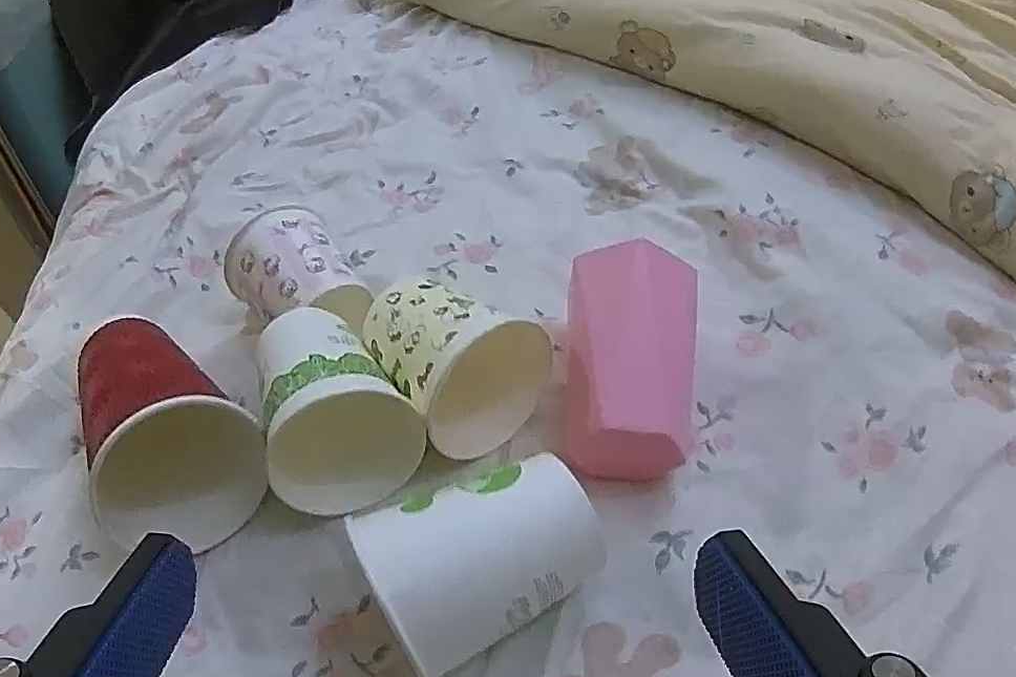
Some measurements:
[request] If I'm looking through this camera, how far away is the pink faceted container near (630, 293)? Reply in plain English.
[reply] Around 27.9 centimetres.
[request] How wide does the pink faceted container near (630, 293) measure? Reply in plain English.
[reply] Probably around 5.6 centimetres.
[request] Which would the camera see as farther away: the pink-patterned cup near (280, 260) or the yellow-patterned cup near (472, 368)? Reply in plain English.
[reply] The pink-patterned cup, by depth.
